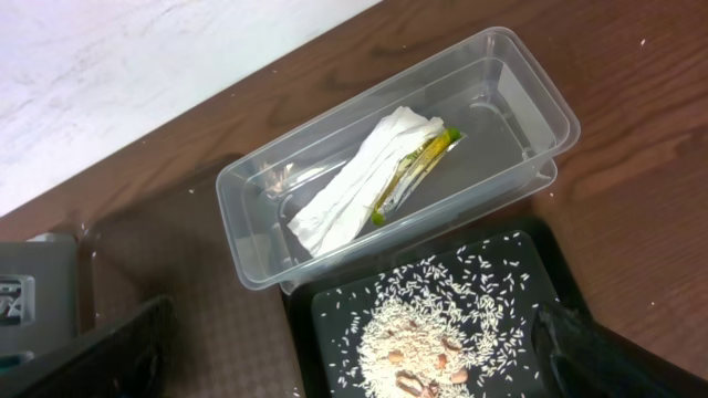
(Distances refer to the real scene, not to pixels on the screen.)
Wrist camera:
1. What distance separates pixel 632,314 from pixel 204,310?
45.7 centimetres
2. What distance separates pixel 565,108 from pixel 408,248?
19.8 centimetres
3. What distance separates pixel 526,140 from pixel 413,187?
12.6 centimetres
